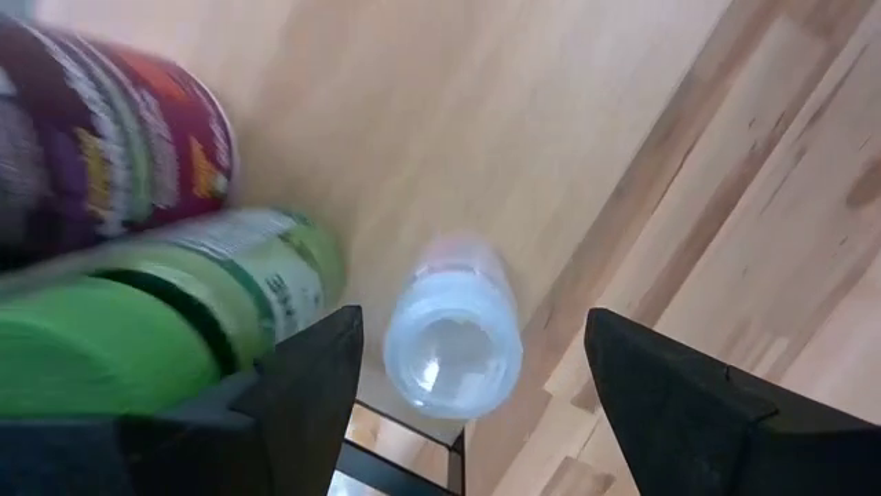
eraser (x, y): No eraser in this image
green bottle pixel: [165, 310]
